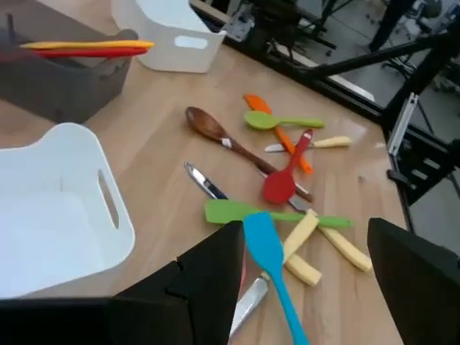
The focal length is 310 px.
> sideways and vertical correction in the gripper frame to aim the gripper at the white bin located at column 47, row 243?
20.0 centimetres to the left and 8.6 centimetres down.
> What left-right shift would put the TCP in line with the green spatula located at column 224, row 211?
6.7 centimetres to the left.
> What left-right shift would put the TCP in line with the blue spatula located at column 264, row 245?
2.1 centimetres to the left.
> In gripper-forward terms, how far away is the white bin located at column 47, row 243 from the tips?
Around 12.4 centimetres.
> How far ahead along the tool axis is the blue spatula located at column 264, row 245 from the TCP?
Around 18.0 centimetres.
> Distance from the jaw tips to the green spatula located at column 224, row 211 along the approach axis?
Around 21.9 centimetres.
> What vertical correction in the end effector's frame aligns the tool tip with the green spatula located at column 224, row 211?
10.2 centimetres down.
